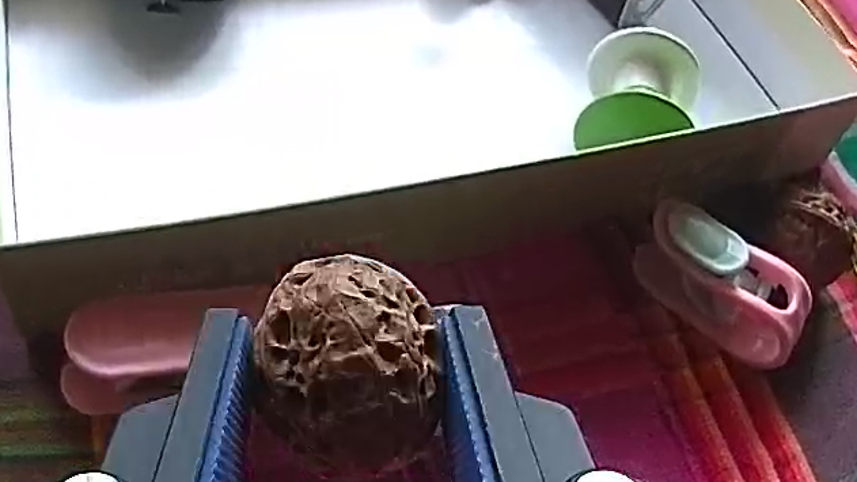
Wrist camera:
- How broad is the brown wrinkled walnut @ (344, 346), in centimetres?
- 2.4cm
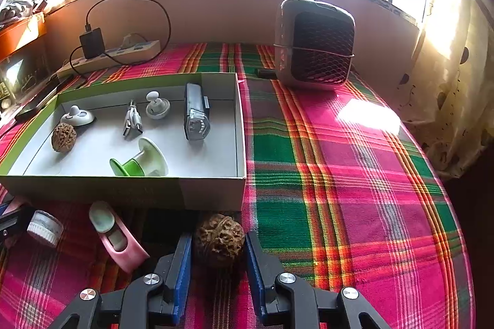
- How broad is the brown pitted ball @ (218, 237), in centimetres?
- 2.6cm
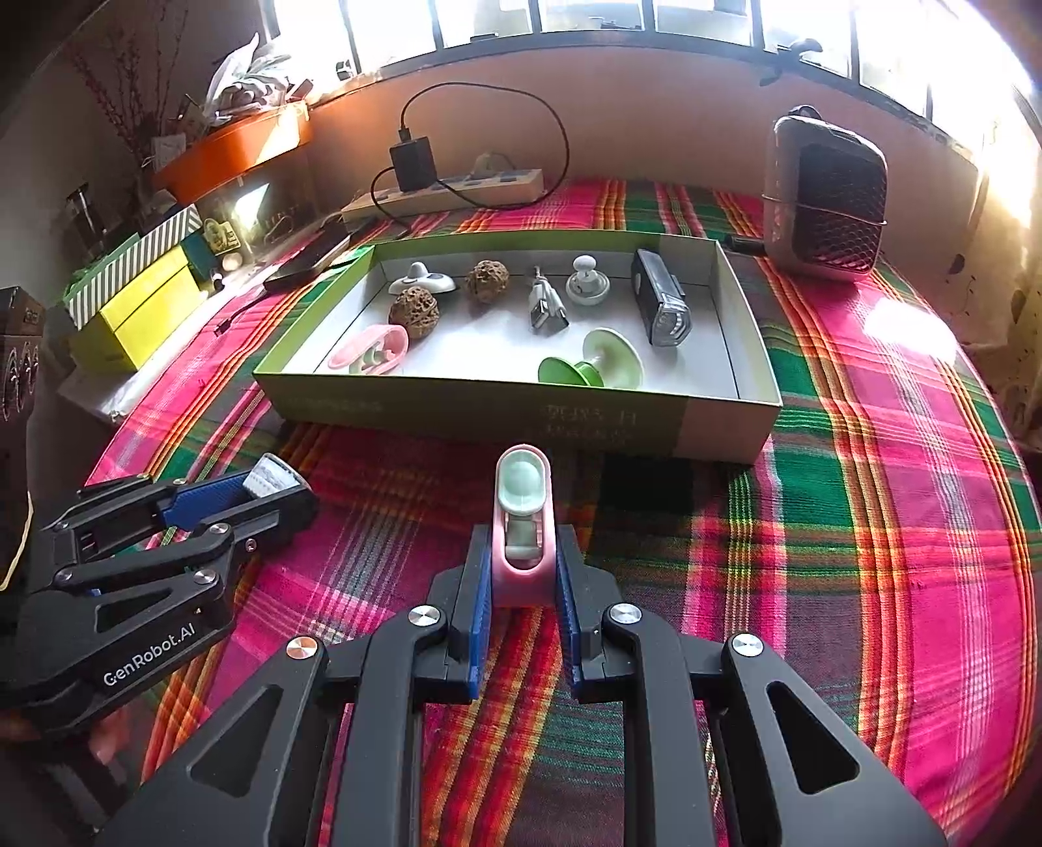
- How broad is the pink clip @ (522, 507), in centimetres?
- 1.8cm
